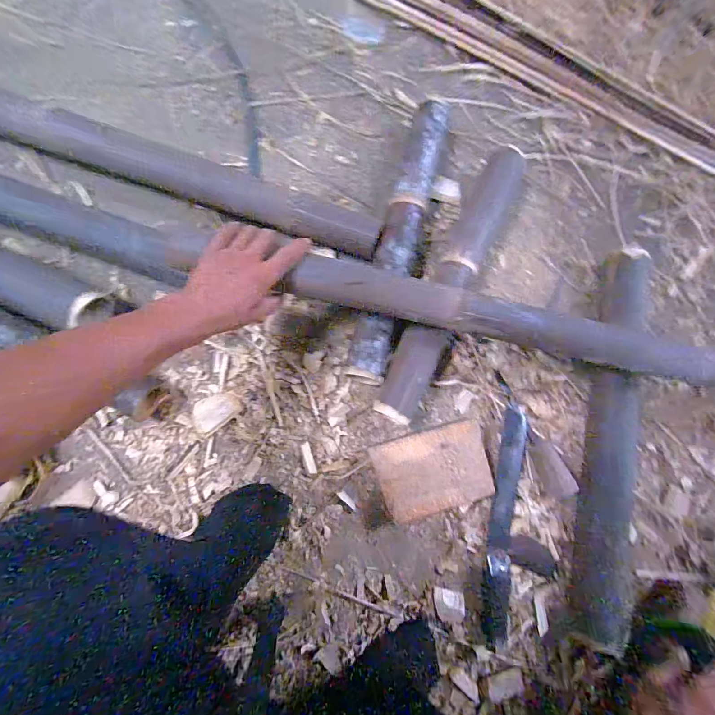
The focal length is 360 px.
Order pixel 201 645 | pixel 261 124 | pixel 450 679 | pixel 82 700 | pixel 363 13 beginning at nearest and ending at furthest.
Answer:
pixel 82 700, pixel 201 645, pixel 450 679, pixel 261 124, pixel 363 13

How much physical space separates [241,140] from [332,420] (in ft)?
1.606

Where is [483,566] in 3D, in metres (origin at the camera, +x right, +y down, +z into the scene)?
(0.186, 0.310, 0.521)

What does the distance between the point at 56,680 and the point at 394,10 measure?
1122mm

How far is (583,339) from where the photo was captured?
602 millimetres

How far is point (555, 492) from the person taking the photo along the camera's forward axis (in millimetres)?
557

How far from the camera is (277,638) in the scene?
0.480 meters

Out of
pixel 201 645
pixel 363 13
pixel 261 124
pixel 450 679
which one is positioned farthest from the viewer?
pixel 363 13

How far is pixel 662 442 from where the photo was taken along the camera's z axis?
59.7 cm

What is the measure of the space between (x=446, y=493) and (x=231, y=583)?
0.323 m

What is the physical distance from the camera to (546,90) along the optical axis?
68.9 centimetres

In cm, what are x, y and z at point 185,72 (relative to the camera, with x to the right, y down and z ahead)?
(-29.7, -48.8, 63.5)

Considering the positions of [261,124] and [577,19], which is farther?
[577,19]

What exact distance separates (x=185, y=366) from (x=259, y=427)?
14.3 centimetres

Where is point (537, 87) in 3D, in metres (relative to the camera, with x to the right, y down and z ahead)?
(0.336, -0.504, 0.687)

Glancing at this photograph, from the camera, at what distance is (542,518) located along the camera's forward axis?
55.1 centimetres

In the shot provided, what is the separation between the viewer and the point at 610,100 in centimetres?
69.7

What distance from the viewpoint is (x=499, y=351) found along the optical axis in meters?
0.584

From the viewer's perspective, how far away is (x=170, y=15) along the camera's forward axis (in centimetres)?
65.9

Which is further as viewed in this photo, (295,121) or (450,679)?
(295,121)

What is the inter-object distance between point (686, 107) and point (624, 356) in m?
0.492

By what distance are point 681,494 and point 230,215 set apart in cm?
87.4

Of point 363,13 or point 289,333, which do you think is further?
point 363,13
